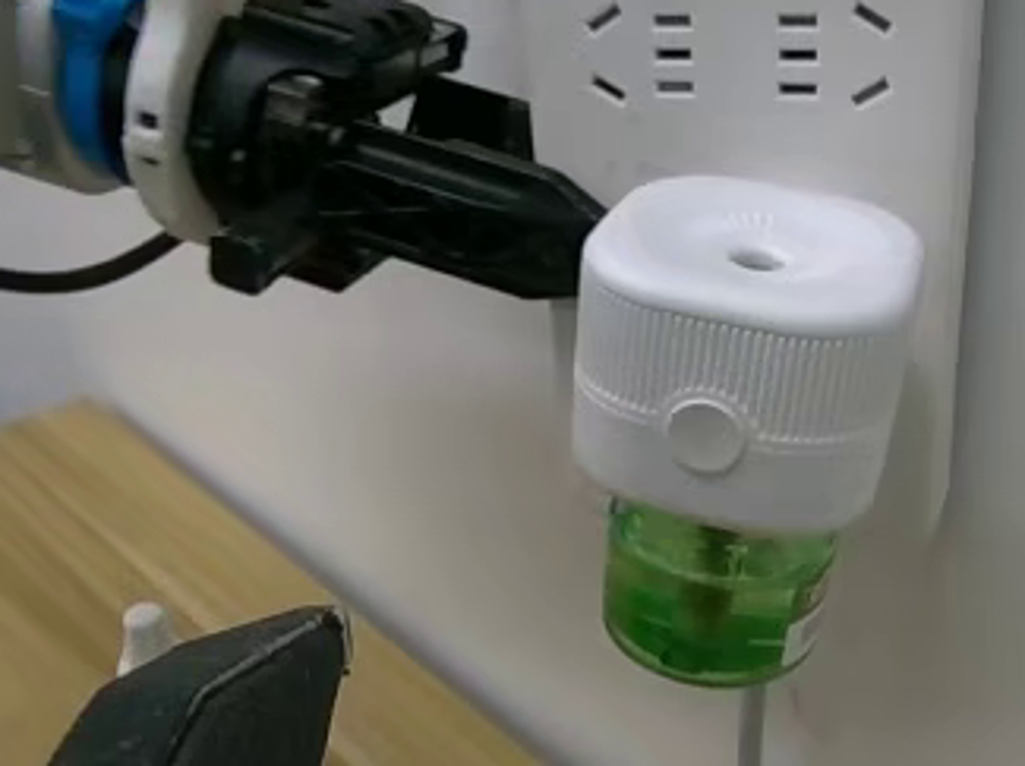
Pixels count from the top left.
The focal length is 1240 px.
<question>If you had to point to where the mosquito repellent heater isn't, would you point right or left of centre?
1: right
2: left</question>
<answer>2</answer>
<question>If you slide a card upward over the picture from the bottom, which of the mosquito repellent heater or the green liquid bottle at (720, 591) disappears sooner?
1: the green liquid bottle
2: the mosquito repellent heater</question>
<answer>1</answer>
